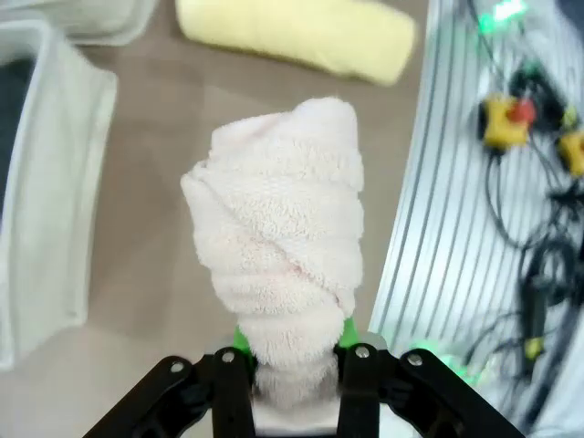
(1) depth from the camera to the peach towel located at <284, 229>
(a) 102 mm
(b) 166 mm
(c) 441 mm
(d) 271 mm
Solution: a
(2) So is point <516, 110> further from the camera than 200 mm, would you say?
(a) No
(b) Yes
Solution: b
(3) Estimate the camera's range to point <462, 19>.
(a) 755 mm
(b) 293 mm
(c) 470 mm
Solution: c
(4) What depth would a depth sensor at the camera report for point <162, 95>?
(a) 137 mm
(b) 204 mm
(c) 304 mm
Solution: c
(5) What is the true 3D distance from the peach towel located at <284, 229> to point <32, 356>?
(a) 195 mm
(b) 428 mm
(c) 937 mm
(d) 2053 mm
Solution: b
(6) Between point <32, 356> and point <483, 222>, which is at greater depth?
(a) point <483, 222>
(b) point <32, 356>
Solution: a
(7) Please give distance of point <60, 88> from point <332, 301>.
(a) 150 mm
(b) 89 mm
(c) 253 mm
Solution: c
